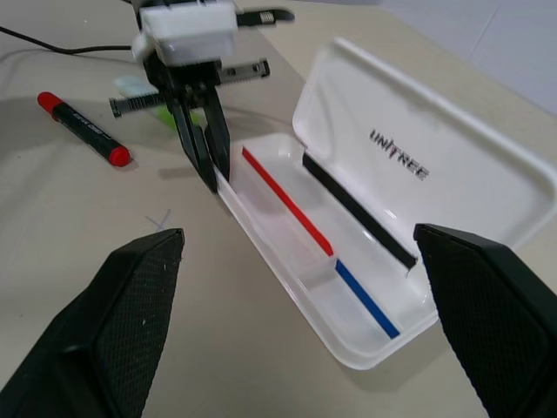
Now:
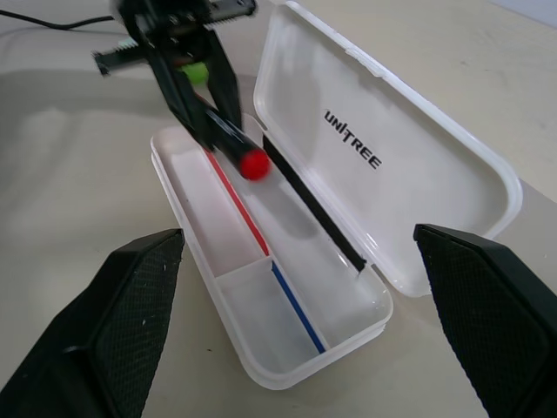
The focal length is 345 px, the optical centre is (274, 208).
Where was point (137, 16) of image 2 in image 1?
moved
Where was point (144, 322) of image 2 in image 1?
on the gripper
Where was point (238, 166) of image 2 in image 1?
moved
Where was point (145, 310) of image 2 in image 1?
on the gripper
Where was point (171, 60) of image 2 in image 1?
moved
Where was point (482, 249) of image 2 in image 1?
on the gripper
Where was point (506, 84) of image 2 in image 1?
hidden
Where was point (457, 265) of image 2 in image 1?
on the gripper
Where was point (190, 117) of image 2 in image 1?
moved
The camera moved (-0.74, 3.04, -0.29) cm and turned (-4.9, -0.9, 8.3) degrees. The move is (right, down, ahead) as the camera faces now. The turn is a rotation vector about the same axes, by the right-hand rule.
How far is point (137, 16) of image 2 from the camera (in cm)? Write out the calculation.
Same point in image 1: it moved, so can't triangulate
Estimated depth ≈ 19.7 cm
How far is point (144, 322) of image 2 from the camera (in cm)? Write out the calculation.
Same point in image 1: it moves with the camera, so can't triangulate
Estimated depth ≈ 7.5 cm
